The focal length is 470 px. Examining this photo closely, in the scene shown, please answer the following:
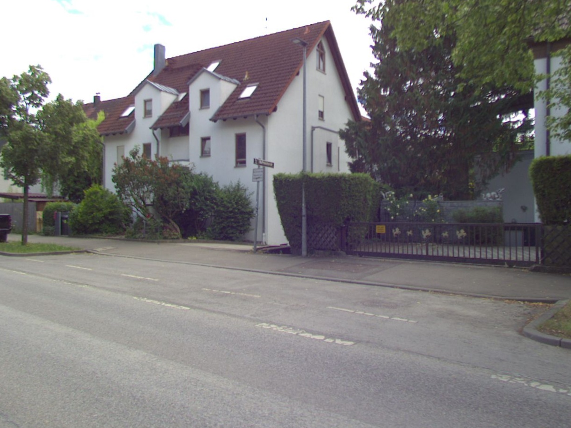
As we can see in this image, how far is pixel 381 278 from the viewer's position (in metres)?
9.89

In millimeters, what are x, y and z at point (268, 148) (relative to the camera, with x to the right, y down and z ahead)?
(-793, -3017, 21946)

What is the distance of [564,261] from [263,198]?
46.2 ft

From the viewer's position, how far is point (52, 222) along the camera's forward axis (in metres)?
25.6

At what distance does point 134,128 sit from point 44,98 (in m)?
8.63

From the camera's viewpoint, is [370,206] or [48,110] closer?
[370,206]

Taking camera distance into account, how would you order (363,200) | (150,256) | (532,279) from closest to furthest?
(532,279) < (363,200) < (150,256)

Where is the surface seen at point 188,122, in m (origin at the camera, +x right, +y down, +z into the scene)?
(-5.25, -4.76, 24.96)

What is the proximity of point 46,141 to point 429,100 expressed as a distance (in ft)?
46.2

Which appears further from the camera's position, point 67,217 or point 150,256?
point 67,217

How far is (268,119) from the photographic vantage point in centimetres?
2194

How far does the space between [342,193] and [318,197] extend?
2.48ft

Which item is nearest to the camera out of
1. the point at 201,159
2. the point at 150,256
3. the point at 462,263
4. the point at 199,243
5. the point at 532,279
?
the point at 532,279

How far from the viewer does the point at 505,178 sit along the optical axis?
20.1m

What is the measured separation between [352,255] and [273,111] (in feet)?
34.8

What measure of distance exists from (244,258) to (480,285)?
708 cm

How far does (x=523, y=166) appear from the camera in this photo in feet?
64.4

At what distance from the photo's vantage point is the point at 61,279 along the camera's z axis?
10.4 m

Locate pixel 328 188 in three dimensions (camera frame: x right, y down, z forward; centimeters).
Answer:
(120, -68, 1300)

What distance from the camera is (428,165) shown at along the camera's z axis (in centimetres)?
1895

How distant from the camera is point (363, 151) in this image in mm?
19042

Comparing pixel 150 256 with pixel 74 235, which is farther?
pixel 74 235

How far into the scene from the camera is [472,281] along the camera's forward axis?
923 cm
